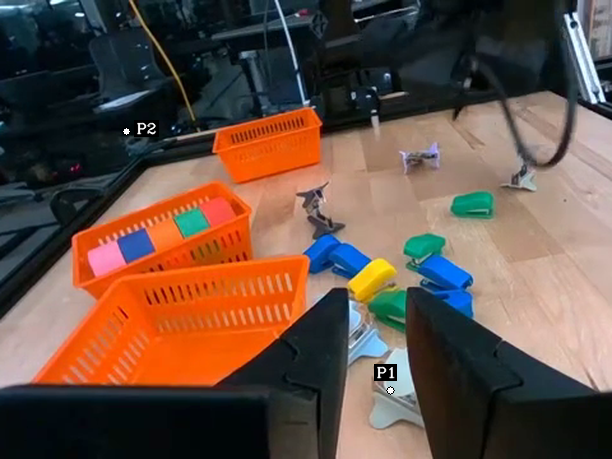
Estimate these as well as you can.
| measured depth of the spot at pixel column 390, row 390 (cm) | 20.7 |
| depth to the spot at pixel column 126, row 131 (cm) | 242.2 |
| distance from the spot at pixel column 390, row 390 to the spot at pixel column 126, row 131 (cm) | 253.6 |
